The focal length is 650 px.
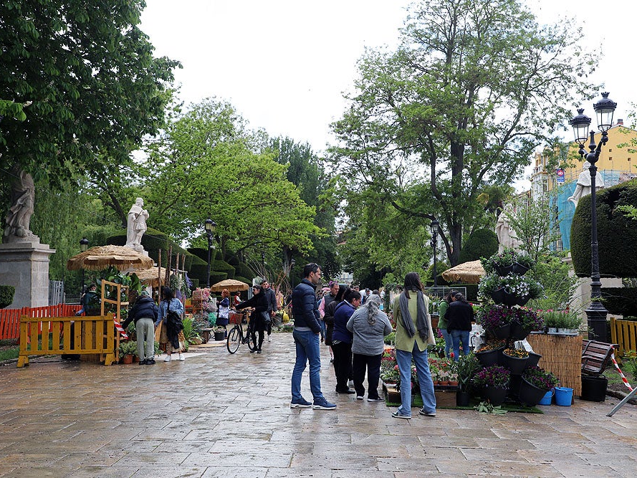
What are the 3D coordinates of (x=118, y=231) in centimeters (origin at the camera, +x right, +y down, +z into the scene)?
(-1145, -41, 3713)

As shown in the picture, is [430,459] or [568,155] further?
[568,155]

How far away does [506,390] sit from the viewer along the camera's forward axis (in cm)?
907

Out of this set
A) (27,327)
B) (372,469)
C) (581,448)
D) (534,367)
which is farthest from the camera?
(27,327)

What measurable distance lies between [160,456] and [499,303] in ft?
18.1

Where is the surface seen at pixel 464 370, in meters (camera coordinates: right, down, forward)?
(2.14, 1.92, 9.42)

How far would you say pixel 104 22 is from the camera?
16295 millimetres

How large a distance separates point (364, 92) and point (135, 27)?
46.3 feet

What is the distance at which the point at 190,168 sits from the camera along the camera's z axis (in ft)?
123

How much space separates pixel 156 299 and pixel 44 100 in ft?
23.9

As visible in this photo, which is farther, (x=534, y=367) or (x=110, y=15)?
(x=110, y=15)

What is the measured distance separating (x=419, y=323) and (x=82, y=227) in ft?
103

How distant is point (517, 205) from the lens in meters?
19.9

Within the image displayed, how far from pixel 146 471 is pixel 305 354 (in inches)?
147

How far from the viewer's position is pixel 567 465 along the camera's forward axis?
233 inches

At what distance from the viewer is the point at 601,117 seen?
1401cm

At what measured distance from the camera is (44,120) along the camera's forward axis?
15994 millimetres

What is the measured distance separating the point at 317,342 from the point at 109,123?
447 inches

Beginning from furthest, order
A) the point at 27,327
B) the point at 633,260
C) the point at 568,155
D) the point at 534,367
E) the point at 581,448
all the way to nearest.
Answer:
the point at 568,155
the point at 633,260
the point at 27,327
the point at 534,367
the point at 581,448

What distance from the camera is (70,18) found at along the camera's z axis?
1605 centimetres

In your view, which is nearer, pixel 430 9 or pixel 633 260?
pixel 633 260

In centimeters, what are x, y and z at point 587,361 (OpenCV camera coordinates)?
(449, 204, 1068)

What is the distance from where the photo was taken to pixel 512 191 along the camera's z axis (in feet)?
98.6
